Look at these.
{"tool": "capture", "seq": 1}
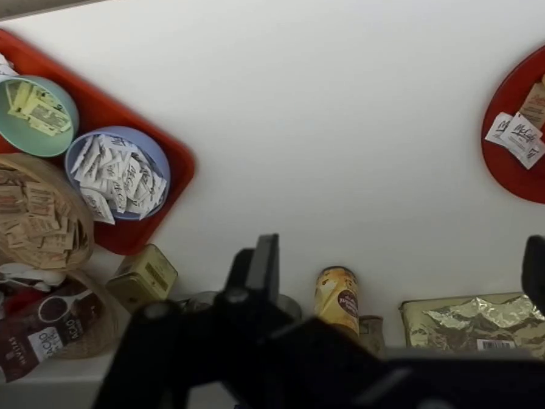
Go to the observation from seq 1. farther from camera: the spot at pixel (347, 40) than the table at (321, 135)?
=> Nope
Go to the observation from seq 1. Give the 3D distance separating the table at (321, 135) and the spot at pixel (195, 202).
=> 26.0 centimetres
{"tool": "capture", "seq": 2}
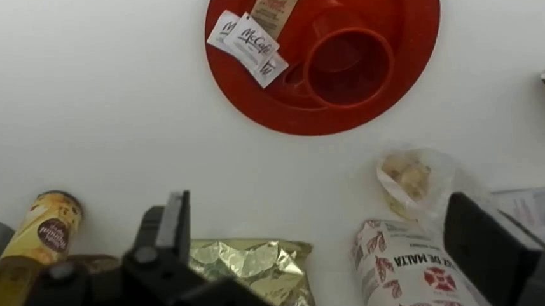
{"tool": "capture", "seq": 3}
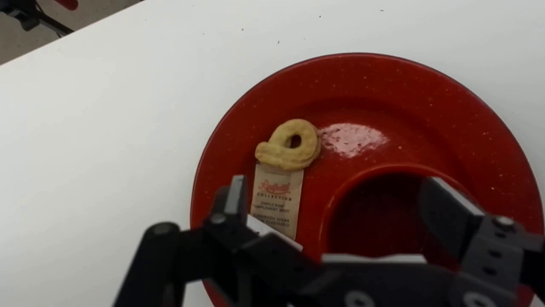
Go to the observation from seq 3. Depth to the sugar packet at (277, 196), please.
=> 26.7 centimetres
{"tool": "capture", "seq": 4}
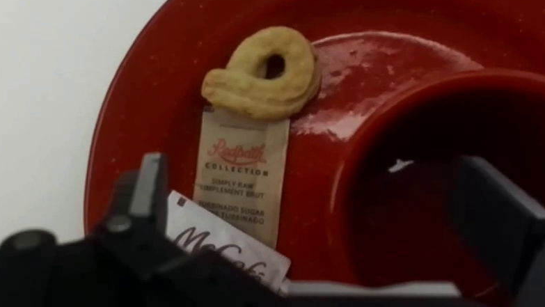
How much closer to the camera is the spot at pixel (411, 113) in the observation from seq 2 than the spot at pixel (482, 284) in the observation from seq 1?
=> 15.9 centimetres
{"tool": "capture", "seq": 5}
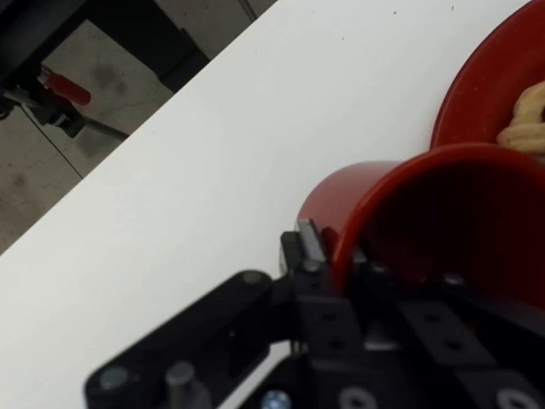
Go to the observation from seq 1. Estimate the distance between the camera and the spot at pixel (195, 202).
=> 79.2 centimetres
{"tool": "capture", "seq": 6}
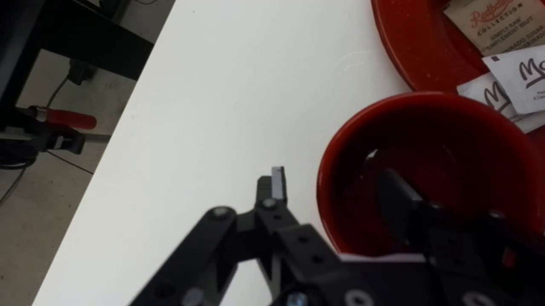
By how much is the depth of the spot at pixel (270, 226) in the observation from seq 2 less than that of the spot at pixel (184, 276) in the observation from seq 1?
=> 16.3 centimetres
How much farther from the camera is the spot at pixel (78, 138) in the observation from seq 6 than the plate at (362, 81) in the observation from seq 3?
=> 10.1 centimetres
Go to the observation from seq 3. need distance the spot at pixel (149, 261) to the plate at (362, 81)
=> 21.1 centimetres
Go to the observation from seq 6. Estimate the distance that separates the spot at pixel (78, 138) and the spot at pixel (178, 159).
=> 16.5 centimetres
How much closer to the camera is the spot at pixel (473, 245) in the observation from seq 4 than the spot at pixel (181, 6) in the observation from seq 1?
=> 44.2 centimetres
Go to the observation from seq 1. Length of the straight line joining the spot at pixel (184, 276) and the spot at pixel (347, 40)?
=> 55.1 centimetres
